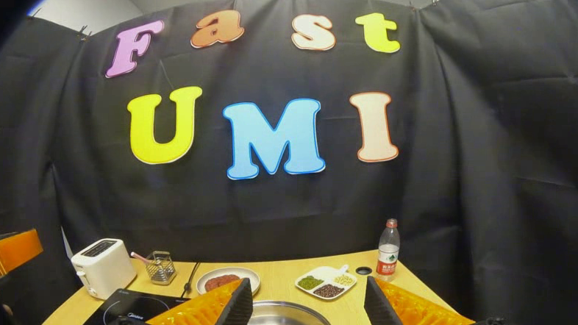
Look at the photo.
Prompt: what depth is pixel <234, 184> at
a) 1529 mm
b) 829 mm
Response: b) 829 mm

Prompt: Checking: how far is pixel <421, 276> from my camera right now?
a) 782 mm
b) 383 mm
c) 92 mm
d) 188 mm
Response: a) 782 mm

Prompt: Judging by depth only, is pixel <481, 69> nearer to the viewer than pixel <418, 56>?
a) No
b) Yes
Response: b) Yes

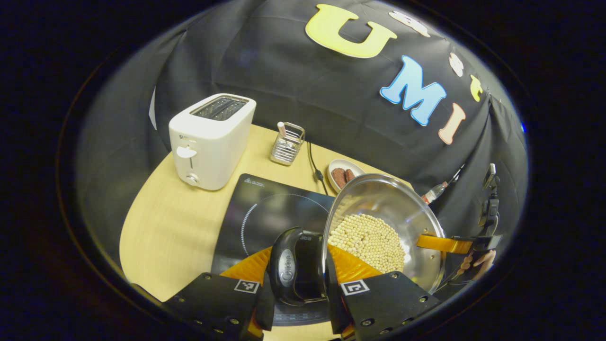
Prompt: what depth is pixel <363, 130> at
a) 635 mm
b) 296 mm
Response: a) 635 mm

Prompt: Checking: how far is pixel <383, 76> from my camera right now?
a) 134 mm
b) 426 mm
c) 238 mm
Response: b) 426 mm

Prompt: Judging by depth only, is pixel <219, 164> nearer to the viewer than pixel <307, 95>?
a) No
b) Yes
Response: b) Yes

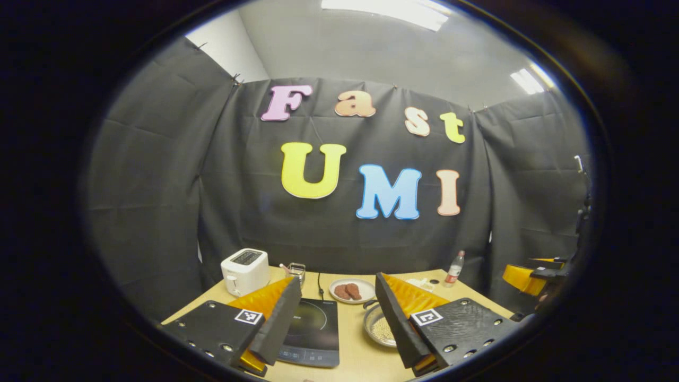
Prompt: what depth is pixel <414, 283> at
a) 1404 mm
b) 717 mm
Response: b) 717 mm

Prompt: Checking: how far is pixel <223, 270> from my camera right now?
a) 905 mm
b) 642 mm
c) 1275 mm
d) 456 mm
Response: d) 456 mm

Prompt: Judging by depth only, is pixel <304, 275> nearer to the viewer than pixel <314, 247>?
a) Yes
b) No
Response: a) Yes

